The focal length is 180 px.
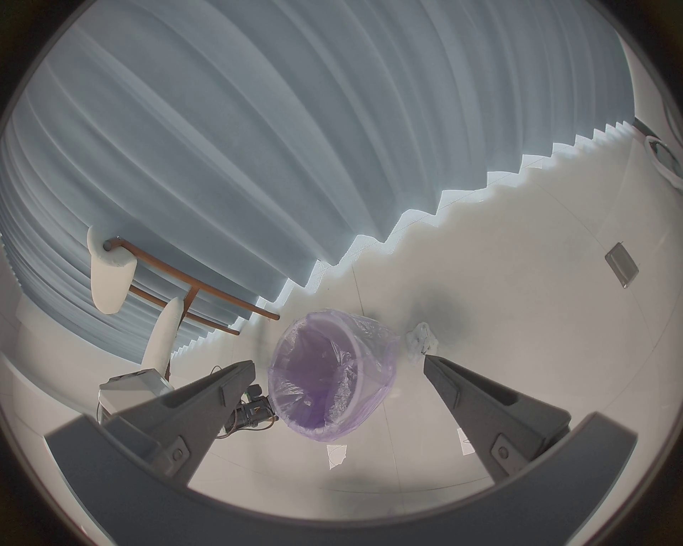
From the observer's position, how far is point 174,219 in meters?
0.476

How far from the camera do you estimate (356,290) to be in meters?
0.638

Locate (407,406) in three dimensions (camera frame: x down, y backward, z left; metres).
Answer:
(0.326, -0.376, -0.164)

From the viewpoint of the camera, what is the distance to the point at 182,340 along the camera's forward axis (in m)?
1.154

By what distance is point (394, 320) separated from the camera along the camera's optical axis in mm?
513

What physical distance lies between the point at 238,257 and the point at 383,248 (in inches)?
22.30

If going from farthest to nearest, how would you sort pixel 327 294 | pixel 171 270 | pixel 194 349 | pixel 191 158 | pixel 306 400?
pixel 194 349 → pixel 327 294 → pixel 171 270 → pixel 191 158 → pixel 306 400

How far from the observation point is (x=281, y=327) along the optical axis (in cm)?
76.0

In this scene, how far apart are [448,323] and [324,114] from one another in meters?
0.587

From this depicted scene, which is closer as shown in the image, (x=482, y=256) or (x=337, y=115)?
(x=337, y=115)

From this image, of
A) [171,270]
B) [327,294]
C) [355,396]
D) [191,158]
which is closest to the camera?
[355,396]

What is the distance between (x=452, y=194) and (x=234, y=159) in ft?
2.307

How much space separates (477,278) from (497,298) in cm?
7.7

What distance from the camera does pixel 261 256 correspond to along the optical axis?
0.605m

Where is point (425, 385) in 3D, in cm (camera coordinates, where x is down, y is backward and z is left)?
(27.3, -38.1, -20.5)

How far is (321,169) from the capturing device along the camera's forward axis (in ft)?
1.545

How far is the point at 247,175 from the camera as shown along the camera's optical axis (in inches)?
15.50

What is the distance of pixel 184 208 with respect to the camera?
491mm

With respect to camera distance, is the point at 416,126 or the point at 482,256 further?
the point at 482,256

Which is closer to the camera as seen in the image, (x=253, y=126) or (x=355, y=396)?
(x=355, y=396)

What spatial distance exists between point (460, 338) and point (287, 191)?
1.965 feet

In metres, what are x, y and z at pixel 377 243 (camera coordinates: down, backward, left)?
(-0.115, -0.686, -0.137)

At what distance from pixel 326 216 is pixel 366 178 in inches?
7.23
